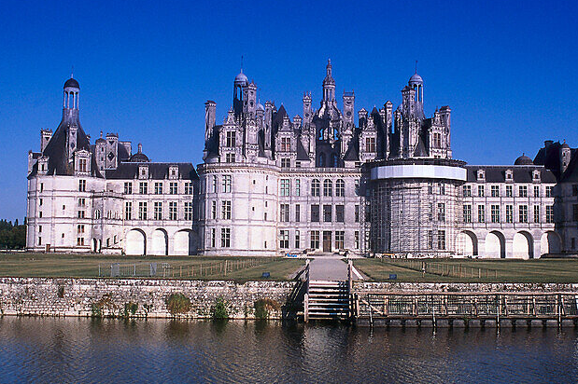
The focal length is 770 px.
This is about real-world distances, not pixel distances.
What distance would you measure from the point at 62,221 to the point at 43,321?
4323cm

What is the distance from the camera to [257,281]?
125 ft

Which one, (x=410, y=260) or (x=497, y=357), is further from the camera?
(x=410, y=260)

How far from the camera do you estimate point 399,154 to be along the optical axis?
77.4 m

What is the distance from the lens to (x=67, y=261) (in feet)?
194

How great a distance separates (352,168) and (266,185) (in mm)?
9252

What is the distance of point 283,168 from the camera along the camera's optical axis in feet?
262

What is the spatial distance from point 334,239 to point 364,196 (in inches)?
214

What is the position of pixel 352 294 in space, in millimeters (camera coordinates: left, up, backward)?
(-2930, -4700, -35394)

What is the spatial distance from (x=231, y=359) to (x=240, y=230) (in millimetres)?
48305

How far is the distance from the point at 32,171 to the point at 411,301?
54524mm

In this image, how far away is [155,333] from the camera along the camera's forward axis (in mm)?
33007

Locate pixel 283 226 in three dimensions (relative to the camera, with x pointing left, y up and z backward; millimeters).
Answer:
(536, -3620, -79895)

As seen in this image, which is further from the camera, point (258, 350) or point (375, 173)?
point (375, 173)

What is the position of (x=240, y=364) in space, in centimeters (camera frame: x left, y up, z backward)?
(162, -583, -2616)

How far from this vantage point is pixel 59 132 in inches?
3162

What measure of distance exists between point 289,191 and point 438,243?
1622cm

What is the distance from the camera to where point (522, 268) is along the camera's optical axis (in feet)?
168

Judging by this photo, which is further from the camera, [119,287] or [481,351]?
[119,287]

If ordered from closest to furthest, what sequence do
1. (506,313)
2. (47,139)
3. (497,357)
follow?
(497,357) → (506,313) → (47,139)

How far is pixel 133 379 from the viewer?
2410 cm

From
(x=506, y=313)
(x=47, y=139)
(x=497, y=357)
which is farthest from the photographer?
(x=47, y=139)

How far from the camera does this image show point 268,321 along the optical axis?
36.4 m
